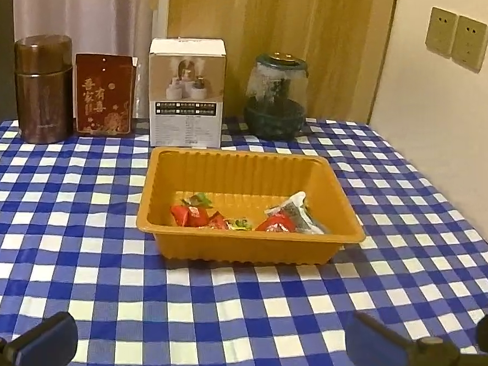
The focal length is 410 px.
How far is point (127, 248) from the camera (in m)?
0.517
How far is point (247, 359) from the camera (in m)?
0.392
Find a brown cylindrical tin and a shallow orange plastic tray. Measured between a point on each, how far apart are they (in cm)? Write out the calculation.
Brown cylindrical tin: pixel (44, 58), depth: about 64.8 cm
Shallow orange plastic tray: pixel (242, 184), depth: about 63.5 cm
Difference across the image: about 41.5 cm
Depth difference = 64.8 - 63.5 = 1.3 cm
Total distance = sqrt(difference across the image^2 + depth difference^2) = sqrt(41.5^2 + 1.3^2) = 41.5 cm
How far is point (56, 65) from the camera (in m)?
0.668
